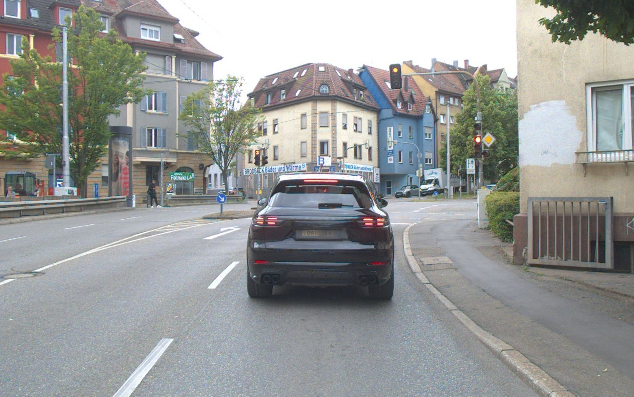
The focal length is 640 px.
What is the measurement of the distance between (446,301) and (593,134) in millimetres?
4323

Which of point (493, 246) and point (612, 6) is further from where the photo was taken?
point (493, 246)

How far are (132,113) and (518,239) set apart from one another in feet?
170

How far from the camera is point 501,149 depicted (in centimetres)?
6833

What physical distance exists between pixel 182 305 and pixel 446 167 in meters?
66.9

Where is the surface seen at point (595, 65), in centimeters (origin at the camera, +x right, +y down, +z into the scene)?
(468, -212, 1066)

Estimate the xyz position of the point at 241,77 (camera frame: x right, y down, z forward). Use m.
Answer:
(-6.89, -10.54, 57.94)

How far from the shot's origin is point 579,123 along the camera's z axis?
10.8 meters

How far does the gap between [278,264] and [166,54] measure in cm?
5519

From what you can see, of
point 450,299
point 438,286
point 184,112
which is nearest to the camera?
point 450,299

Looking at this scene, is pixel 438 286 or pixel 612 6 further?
pixel 438 286

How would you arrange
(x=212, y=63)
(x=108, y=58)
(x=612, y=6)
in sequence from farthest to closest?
(x=212, y=63) > (x=108, y=58) > (x=612, y=6)

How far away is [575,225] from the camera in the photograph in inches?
421

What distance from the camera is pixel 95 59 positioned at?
32070mm

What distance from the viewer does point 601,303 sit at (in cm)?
745

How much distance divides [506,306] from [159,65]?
5607cm

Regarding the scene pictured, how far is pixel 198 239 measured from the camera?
1661 centimetres

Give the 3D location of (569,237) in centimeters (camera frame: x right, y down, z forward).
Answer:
(421, 61, 1061)

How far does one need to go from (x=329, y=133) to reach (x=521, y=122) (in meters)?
63.1

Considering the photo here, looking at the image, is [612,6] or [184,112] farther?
[184,112]

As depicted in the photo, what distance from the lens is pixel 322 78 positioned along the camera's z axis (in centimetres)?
7643

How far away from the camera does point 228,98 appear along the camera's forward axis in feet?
182

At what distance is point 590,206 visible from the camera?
10698 millimetres
